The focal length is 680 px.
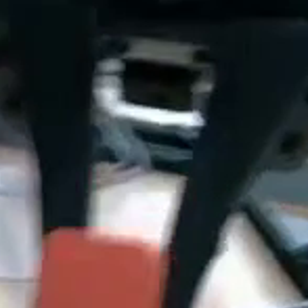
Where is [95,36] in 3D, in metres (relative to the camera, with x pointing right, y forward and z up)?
(-0.013, 0.147, 0.025)

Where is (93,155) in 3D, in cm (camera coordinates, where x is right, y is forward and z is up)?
(-1.3, 14.7, -0.1)

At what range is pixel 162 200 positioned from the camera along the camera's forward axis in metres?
0.693

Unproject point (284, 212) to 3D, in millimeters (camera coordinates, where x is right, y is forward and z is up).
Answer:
(545, 2998, -260)

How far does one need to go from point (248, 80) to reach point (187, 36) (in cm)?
2.5

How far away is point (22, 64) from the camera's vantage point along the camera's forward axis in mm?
148

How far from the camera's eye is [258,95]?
146mm

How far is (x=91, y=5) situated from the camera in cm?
14.7

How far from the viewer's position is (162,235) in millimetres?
632

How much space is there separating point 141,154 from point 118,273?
60.8cm

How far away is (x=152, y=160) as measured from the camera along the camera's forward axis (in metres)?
0.733

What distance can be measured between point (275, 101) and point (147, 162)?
58.3 cm

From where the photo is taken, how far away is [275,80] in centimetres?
14.6

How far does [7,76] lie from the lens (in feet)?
0.507

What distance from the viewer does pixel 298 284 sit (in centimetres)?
65.1
